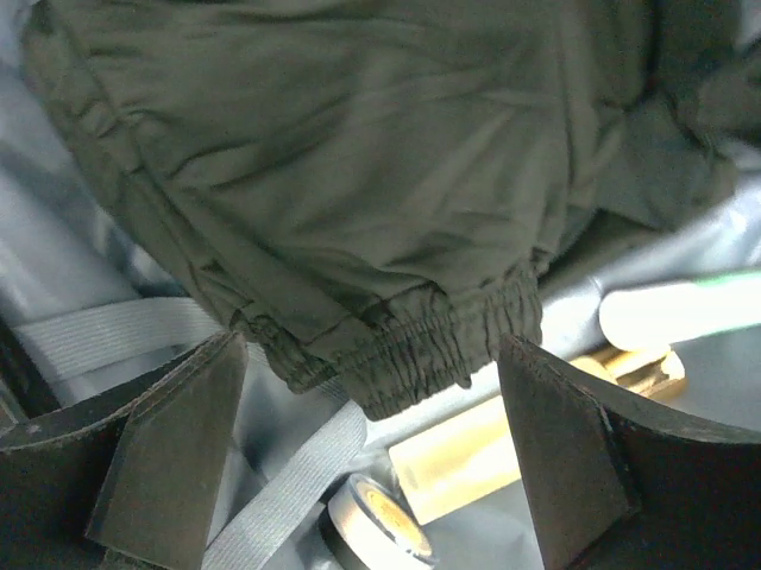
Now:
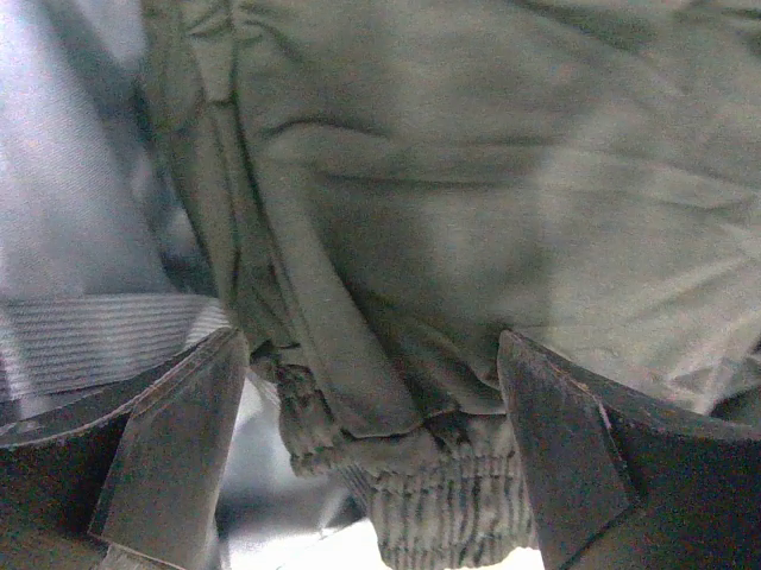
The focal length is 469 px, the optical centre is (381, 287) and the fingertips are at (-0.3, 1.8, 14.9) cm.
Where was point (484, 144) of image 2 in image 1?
[309, 118]
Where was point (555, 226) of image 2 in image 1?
[379, 145]
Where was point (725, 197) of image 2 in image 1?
[480, 78]
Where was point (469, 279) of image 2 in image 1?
[339, 206]
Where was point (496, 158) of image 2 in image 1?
[320, 122]
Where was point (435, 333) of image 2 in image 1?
[337, 253]
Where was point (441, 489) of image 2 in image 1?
[384, 354]
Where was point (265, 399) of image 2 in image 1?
[254, 351]
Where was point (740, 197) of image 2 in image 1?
[489, 74]
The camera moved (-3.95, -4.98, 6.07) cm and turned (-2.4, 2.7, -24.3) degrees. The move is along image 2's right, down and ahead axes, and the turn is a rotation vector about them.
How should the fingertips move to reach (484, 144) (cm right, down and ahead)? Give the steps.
Match in image 1: (309, 118)
Lens distortion: small
With the camera's turn undone = (309, 118) rotated by (2.4, -2.7, 24.3) degrees = (368, 75)
Parallax in x = 368 - 484 = -116 px
Pixels from centre = 368 - 381 = -13 px
Depth = (focal length × move right - pixels from centre × move ahead) / parallax = (469 × (-3.95) - (-13) × 6.07) / (-116) = (-1852.55 - (-78.91)) / (-116) = -1773.64 / (-116) = 15.3 cm
Right of the camera = (x - centre x) × depth / focal length = (484 - 381) × 15.3 / 469 = 3.4 cm
Down from the camera = (y - centre y) × depth / focal length = (144 - 287) × 15.3 / 469 = -4.7 cm
From the fingertips = (right, down, depth) - fingertips = (3.4, -4.7, 15.3) - (-0.3, 1.8, 14.9) = (3.7, -6.5, 0.4) cm
Would closing now pinch that exact spot? no
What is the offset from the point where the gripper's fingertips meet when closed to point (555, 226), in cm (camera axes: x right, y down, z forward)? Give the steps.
Match in image 1: (379, 145)
Lens distortion: small
With the camera's turn undone = (379, 145) rotated by (2.4, -2.7, 24.3) degrees = (421, 131)
Parallax in x = 421 - 555 = -134 px
Pixels from centre = 421 - 381 = 40 px
Depth = (focal length × move right - pixels from centre × move ahead) / parallax = (469 × (-3.95) - 40 × 6.07) / (-134) = (-1852.55 - 242.8) / (-134) = -2095.35 / (-134) = 15.6 cm
Right of the camera = (x - centre x) × depth / focal length = (555 - 381) × 15.6 / 469 = 5.8 cm
Down from the camera = (y - centre y) × depth / focal length = (226 - 287) × 15.6 / 469 = -2.0 cm
From the fingertips = (right, down, depth) - fingertips = (5.8, -2.0, 15.6) - (-0.3, 1.8, 14.9) = (6.1, -3.8, 0.7) cm
Would closing now pinch that exact spot? no
